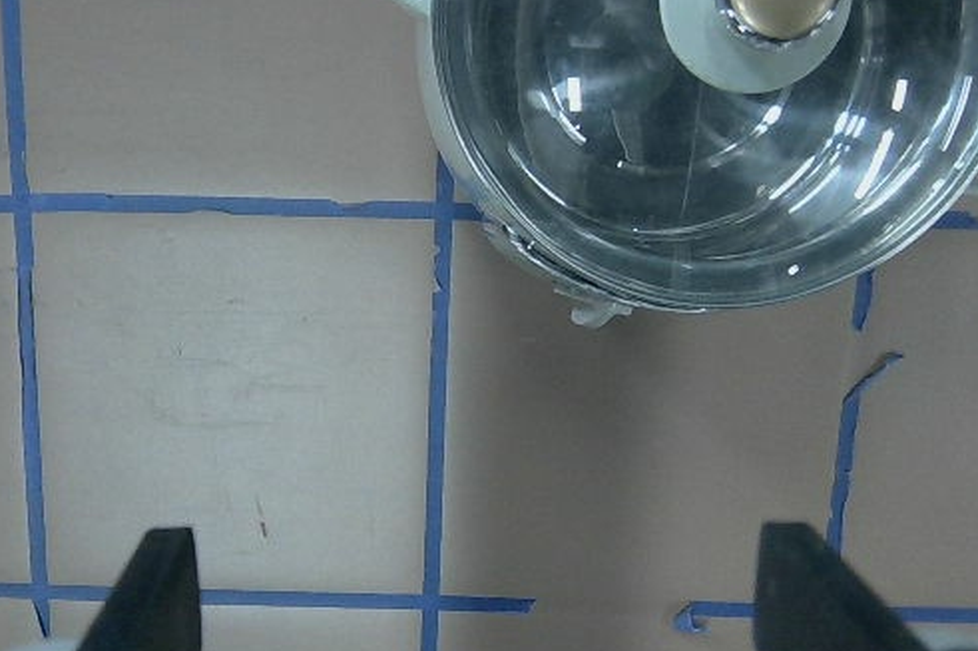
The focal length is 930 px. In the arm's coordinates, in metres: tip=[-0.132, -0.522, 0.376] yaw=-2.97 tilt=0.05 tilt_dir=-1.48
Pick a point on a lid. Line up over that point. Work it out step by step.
Lid: pixel (732, 66)
Where the gripper would land: (442, 290)
Offset right in the image ≈ 0.103 m
Offset up in the image ≈ 0.101 m
Image right, in the arm's axes = (cos(yaw), sin(yaw)) = (cos(-2.97), sin(-2.97)) = (-0.985, -0.171)
Image up, in the arm's axes = (-sin(yaw), cos(yaw)) = (0.171, -0.985)
Move = offset right × image right + offset up × image up = 0.103 × (-0.985, -0.171) + 0.101 × (0.171, -0.985) = (-0.084, -0.117) m
Goal = tip + move = (-0.132, -0.522) + (-0.084, -0.117) = (-0.216, -0.639) m
Length of the move = √((-0.084)² + (-0.117)²) = 0.144 m
Lined up before the move (within 0.02 m)? 0.144 ≥ 0.02, so no
